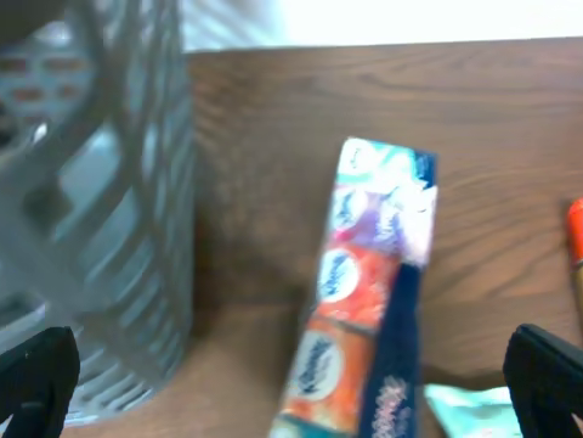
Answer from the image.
right or left: where does the pale green packet at (474, 413) have to go to get to the red packet at (358, 269)? Left.
If someone slid the pale green packet at (474, 413) over to the red packet at (358, 269), would it travel up or down in the frame? Up.
Is the red packet at (358, 269) narrow enough to grasp if the fingers open to 20 mm? Nope.
